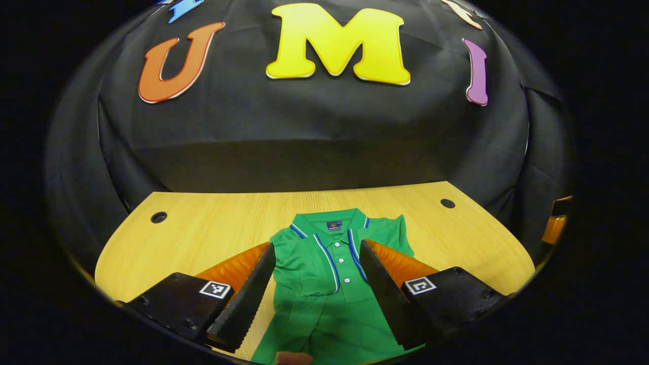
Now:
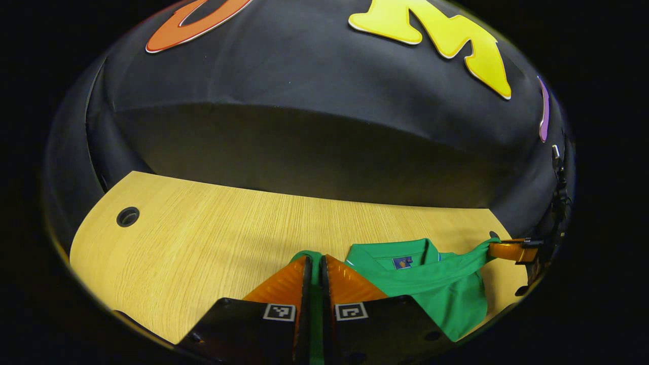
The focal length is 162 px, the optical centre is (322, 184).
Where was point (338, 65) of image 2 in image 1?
[264, 111]
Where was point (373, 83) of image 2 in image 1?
[285, 116]
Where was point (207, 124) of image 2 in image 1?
[203, 154]
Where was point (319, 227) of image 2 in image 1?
[279, 210]
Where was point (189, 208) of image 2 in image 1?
[196, 210]
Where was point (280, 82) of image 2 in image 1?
[238, 127]
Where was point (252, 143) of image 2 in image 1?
[231, 163]
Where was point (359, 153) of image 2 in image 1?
[292, 158]
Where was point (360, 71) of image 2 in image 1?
[276, 111]
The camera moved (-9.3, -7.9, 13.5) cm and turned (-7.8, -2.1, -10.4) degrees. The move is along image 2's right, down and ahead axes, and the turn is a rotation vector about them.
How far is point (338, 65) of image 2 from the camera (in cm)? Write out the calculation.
In image 1: (264, 111)
Lens distortion: too large to triangulate
Depth by eye ~ 13.5 cm
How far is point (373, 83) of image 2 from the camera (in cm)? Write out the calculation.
In image 1: (285, 116)
Lens distortion: too large to triangulate
Depth by eye ~ 14.9 cm
